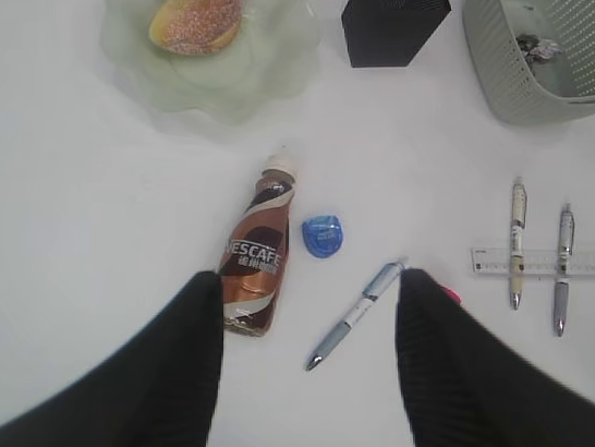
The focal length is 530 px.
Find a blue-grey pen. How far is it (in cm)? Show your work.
Pixel: (391, 269)
Edge pixels: (306, 368), (403, 257)
Span in the image = √((403 - 306)² + (368 - 257)²) = 147 px
True span ≈ 14.5 cm
Distance = focal length · true span / span in the image = 530 · 14.5 / 147 = 52.3 cm
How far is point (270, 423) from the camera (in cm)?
46.7
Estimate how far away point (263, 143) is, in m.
0.558
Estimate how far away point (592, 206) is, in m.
0.619
